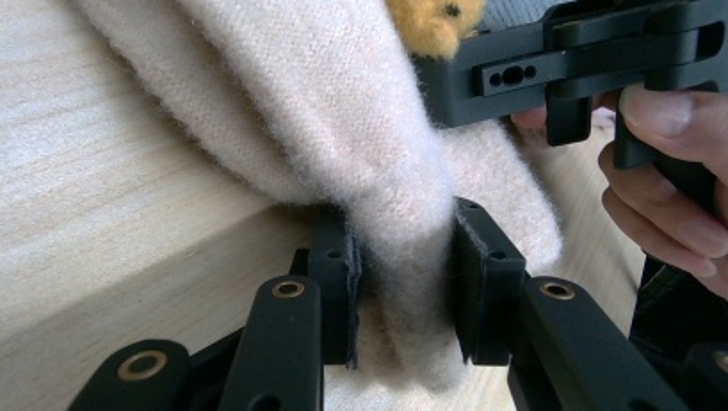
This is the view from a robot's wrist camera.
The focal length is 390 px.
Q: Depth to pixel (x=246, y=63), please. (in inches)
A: 2.7
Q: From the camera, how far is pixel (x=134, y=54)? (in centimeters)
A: 8.6
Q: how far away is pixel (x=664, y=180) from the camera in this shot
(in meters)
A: 0.149
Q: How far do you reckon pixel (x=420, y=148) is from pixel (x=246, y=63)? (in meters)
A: 0.039
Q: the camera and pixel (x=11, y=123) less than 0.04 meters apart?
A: No
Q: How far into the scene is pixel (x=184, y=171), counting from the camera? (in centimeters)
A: 9.1
